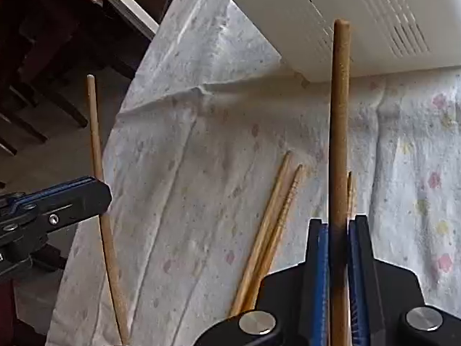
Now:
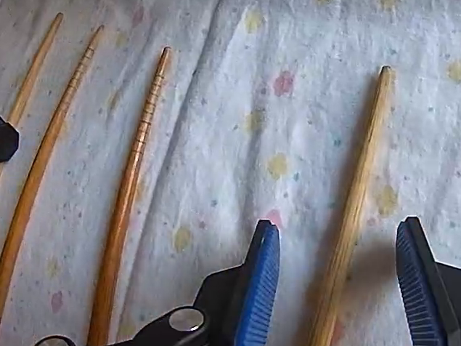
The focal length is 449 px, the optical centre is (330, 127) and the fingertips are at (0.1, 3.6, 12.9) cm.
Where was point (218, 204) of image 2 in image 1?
[408, 259]
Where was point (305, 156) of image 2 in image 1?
[456, 219]
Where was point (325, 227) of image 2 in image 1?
out of view
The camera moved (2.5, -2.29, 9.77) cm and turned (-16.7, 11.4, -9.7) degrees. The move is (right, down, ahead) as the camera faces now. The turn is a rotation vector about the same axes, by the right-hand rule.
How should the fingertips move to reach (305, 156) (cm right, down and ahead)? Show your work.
Same point in image 1: (456, 219)
Lens distortion: too large to triangulate
Depth by eye ~ 14.4 cm
Right of the camera = (x - centre x) * depth / focal length = (305 - 330) * 14.4 / 449 = -0.8 cm
Down from the camera = (y - centre y) * depth / focal length = (156 - 127) * 14.4 / 449 = 0.9 cm
From the fingertips = (right, down, depth) - fingertips = (-0.8, 0.9, 14.4) - (0.1, 3.6, 12.9) = (-0.9, -2.7, 1.5) cm
Between the fingers? no
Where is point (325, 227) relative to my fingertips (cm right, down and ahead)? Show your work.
Same point in image 1: out of view, so can't triangulate
Depth by eye ~ 13.5 cm
Right of the camera = (x - centre x) * depth / focal length = (325 - 330) * 13.5 / 449 = -0.2 cm
Down from the camera = (y - centre y) * depth / focal length = (227 - 127) * 13.5 / 449 = 3.0 cm
From the fingertips = (right, down, depth) - fingertips = (-0.2, 3.0, 13.5) - (0.1, 3.6, 12.9) = (-0.3, -0.6, 0.6) cm
Between the fingers? maybe
